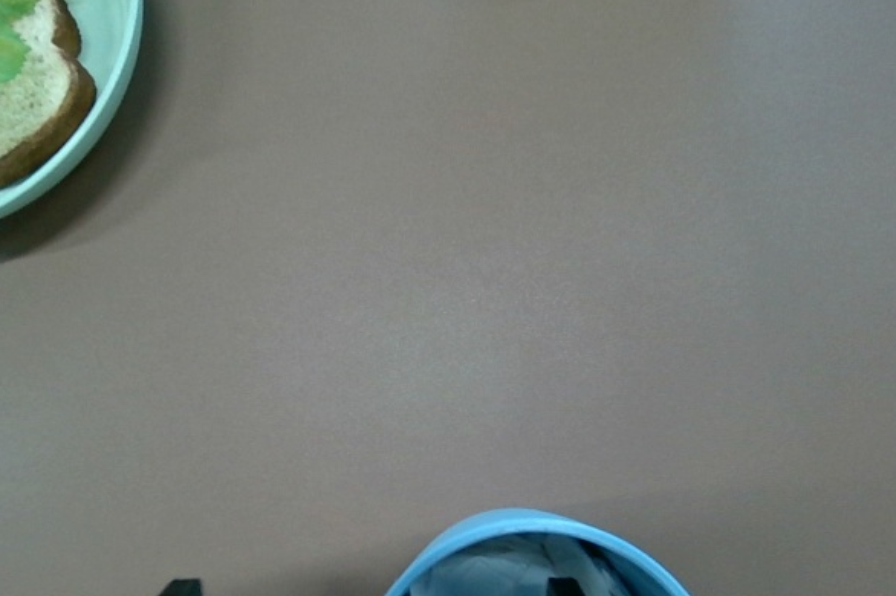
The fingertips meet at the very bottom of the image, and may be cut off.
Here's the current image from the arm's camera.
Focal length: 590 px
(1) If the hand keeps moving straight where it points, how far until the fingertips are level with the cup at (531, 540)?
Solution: 0.5 inches.
